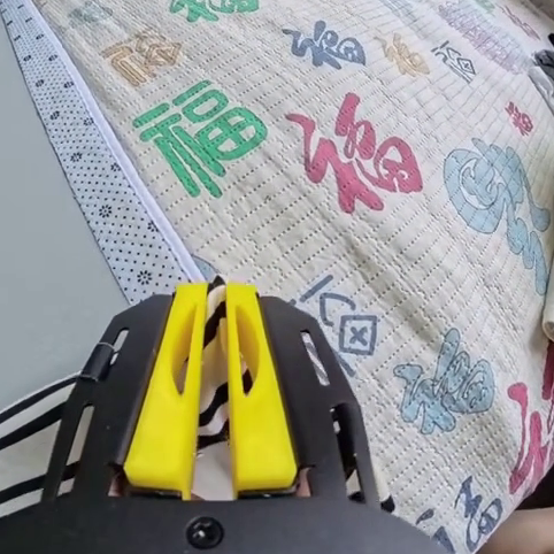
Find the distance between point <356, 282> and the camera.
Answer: 27.7 centimeters
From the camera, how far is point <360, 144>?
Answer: 31.1 centimeters
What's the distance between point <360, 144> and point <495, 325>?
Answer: 22.9 centimeters
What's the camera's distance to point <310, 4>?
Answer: 36.3 centimeters
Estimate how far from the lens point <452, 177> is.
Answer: 32.6 centimeters
